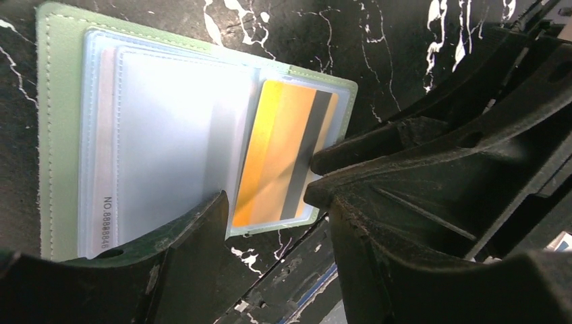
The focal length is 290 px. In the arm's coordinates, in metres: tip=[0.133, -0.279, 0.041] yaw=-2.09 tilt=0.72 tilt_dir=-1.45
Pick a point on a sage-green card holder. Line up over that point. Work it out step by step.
Sage-green card holder: at (61, 135)
Where the gripper would land: (256, 183)
Error right in the image ≈ -0.080 m
Error up in the image ≈ 0.044 m
Image right, in the arm's axes = (cos(yaw), sin(yaw)) = (cos(-2.09), sin(-2.09)) = (-0.496, -0.868)
Image up, in the arm's axes = (-sin(yaw), cos(yaw)) = (0.868, -0.496)
Move = error right × image right + error up × image up = -0.080 × (-0.496, -0.868) + 0.044 × (0.868, -0.496) = (0.078, 0.048) m
Target = tip + move = (0.133, -0.279) + (0.078, 0.048) = (0.211, -0.231) m
Distance to move = √(0.078² + 0.048²) = 0.092 m
Lined up before the move (within 0.02 m)? 0.092 ≥ 0.02, so no
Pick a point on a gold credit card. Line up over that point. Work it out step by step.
Gold credit card: at (280, 152)
Where the gripper would land: (256, 183)
Error right in the image ≈ 0.017 m
Error up in the image ≈ 0.015 m
Image right, in the arm's axes = (cos(yaw), sin(yaw)) = (cos(-2.09), sin(-2.09)) = (-0.496, -0.868)
Image up, in the arm's axes = (-sin(yaw), cos(yaw)) = (0.868, -0.496)
Move = error right × image right + error up × image up = 0.017 × (-0.496, -0.868) + 0.015 × (0.868, -0.496) = (0.005, -0.022) m
Target = tip + move = (0.133, -0.279) + (0.005, -0.022) = (0.138, -0.301) m
Distance to move = √(0.005² + (-0.022)²) = 0.023 m
Lined up before the move (within 0.02 m)? 0.023 ≥ 0.02, so no
